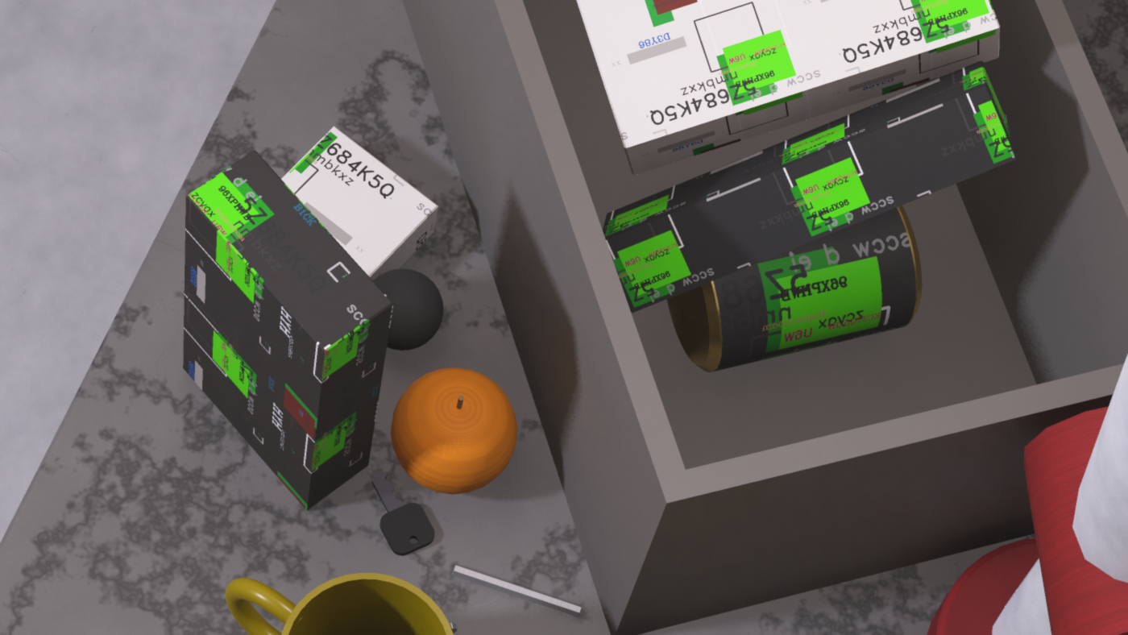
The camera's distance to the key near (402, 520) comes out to 1.4 metres.
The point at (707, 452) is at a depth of 1.5 metres.
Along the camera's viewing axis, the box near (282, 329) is 1.3 metres out.
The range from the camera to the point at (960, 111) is 1.4 metres.
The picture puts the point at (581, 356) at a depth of 1.4 metres.
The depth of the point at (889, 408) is 1.5 metres.
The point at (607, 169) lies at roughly 1.5 metres from the camera.
